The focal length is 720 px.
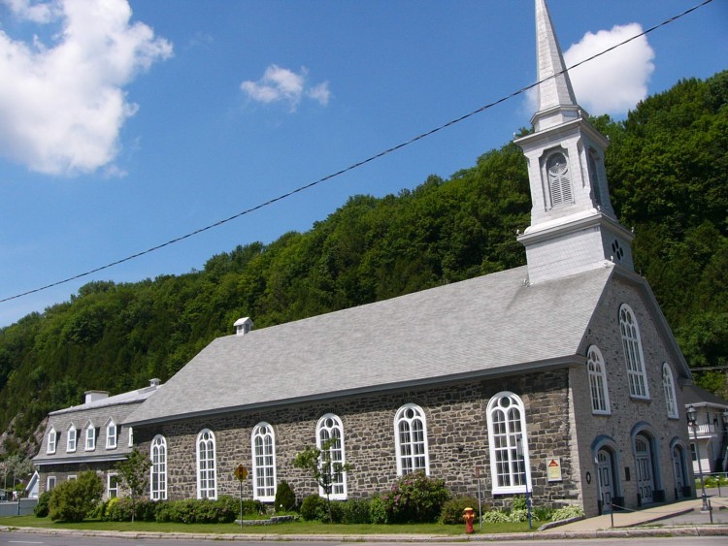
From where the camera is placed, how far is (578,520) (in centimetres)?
1972

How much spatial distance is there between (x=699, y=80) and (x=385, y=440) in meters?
54.7

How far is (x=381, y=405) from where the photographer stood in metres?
25.5

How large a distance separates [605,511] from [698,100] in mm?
50685

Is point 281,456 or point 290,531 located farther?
point 281,456

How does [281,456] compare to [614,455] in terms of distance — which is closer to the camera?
[614,455]

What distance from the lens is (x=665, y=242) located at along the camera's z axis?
5688 cm

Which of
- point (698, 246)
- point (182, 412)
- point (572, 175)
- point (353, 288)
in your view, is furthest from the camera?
point (353, 288)

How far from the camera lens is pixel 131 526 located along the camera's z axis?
1133 inches

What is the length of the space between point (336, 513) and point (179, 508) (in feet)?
25.8

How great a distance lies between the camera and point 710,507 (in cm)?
1689

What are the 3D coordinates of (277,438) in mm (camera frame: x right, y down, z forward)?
(-3456, 6602, 28484)

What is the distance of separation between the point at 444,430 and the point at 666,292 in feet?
121

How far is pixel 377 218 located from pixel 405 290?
15574 millimetres

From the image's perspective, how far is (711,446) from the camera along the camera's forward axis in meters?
48.1

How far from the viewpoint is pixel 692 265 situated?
177 feet

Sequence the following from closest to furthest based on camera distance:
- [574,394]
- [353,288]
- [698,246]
[574,394] → [698,246] → [353,288]

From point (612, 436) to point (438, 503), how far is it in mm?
5892

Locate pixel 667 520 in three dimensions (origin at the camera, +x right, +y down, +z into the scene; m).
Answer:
(7.99, 6.52, 18.86)

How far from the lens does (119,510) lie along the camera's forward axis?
32.6m

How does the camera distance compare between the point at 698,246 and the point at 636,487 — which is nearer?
the point at 636,487

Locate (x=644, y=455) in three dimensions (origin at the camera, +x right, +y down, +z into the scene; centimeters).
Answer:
(964, 628, 2464)

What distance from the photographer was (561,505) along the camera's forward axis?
20562 millimetres
